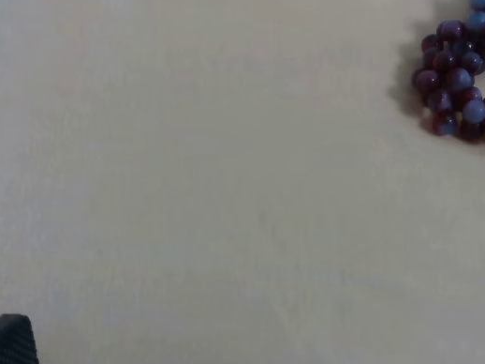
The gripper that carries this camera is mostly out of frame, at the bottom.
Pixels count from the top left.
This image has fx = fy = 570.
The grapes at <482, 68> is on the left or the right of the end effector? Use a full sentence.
Horizontally, the grapes at <482, 68> is offset from the gripper to the right.

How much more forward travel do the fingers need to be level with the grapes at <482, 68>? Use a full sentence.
The axial distance from the jaws to the grapes at <482, 68> is 392 mm.

